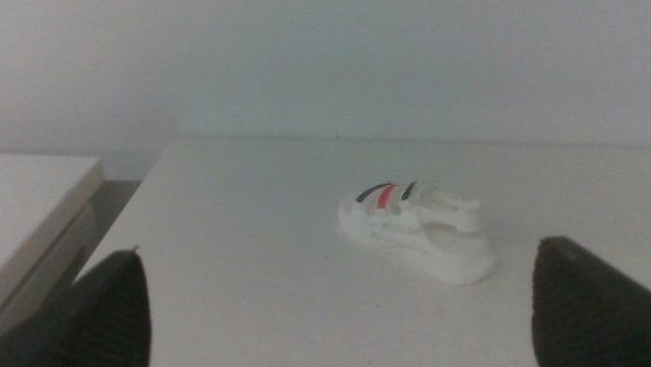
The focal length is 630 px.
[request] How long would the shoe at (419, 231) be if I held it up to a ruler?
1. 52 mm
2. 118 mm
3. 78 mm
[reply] 2
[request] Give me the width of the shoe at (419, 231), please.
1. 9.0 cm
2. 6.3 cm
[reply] 2
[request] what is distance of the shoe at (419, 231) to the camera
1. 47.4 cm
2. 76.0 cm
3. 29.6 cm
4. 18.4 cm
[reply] 1
